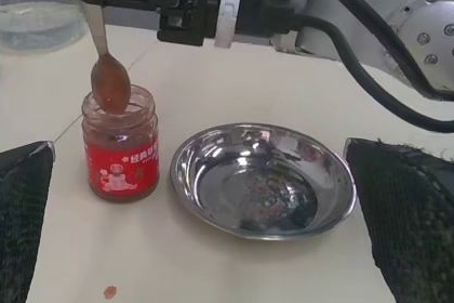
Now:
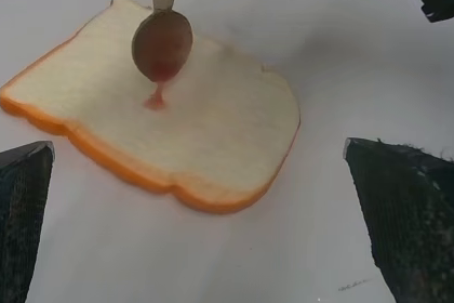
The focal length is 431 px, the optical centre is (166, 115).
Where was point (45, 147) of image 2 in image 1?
on the gripper
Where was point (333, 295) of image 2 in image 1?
out of view
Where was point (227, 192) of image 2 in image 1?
out of view
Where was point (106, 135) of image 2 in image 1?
out of view
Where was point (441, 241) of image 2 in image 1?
on the gripper
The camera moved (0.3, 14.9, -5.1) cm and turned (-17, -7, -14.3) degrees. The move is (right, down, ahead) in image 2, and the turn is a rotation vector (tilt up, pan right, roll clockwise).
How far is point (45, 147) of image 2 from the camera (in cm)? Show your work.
Same point in image 1: it moves with the camera, so can't triangulate
Depth ~ 9.9 cm
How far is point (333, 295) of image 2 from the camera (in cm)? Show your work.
Same point in image 1: out of view, so can't triangulate
Depth ~ 17.7 cm
